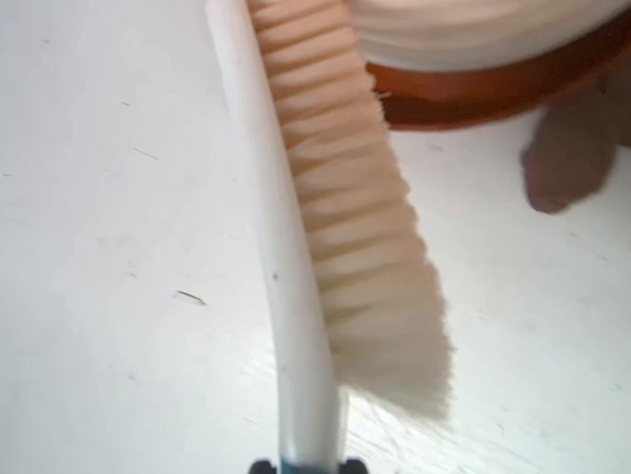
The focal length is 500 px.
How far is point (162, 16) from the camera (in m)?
0.26
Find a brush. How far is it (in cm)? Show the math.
Location: (350, 280)
Edges: (271, 319), (440, 300)
Span in pixels = √((440 − 271)² + (319 − 300)²) = 170 px
True span ≈ 2.9 cm
Distance = focal length × true span / span in pixels = 500 × 2.9 / 170 = 8.5 cm
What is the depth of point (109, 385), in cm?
27.0
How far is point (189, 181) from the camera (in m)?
0.25
